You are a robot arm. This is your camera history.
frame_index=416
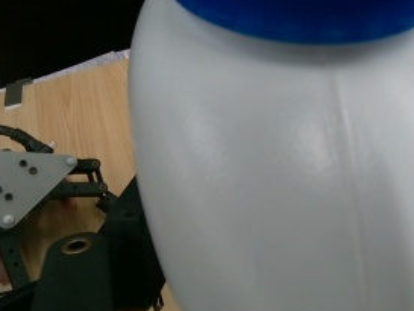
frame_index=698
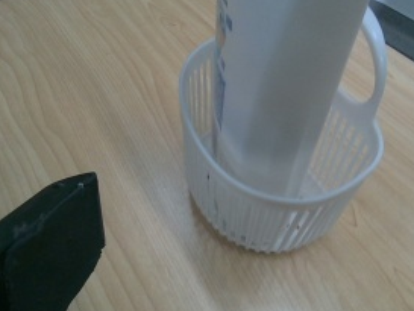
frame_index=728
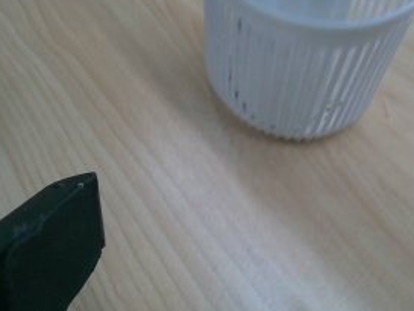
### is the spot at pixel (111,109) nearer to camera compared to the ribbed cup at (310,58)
no

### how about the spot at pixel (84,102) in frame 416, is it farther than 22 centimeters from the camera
yes

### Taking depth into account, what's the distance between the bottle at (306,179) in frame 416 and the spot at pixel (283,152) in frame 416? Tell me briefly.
The distance is about 0.6 centimeters.

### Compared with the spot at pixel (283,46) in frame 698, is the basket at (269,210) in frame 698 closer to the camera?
no

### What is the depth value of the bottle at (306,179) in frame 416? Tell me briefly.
5.5 centimeters from the camera.

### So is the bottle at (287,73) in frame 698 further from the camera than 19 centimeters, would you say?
no

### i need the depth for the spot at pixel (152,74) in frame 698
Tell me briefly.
It's about 35.1 centimeters away.

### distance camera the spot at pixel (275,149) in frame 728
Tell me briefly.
21.3 centimeters.

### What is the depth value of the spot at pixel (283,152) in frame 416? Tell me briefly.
Around 5.6 centimeters.

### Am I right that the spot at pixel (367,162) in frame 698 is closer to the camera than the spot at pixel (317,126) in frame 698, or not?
no

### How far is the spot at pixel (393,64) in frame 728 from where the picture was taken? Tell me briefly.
Looks like 26.0 centimeters.

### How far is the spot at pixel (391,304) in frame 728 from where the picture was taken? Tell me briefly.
I'd say 15.3 centimeters.

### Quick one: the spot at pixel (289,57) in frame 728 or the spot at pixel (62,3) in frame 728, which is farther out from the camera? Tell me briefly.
I think the spot at pixel (62,3) in frame 728.

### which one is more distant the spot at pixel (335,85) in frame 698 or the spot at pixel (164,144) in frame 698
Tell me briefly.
I'd go with the spot at pixel (164,144) in frame 698.

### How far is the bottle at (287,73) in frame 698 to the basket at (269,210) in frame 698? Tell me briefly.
roughly 7.2 centimeters

